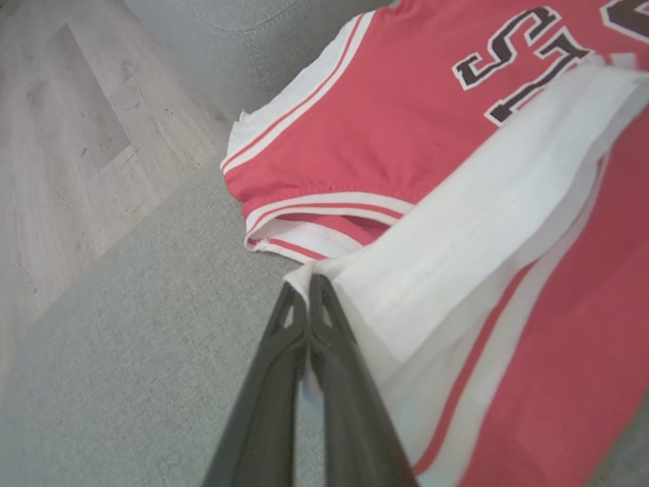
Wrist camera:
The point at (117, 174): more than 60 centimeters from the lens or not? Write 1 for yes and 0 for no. 1
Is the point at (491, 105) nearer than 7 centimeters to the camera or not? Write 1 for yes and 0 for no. 0
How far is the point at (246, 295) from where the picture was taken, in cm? Roughly 18.0 centimeters from the viewpoint.
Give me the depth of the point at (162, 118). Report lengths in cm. Approximately 91.6 centimeters.
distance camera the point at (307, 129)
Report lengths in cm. That's 21.2 centimeters.
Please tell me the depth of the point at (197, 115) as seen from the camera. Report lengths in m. Around 0.872 meters.
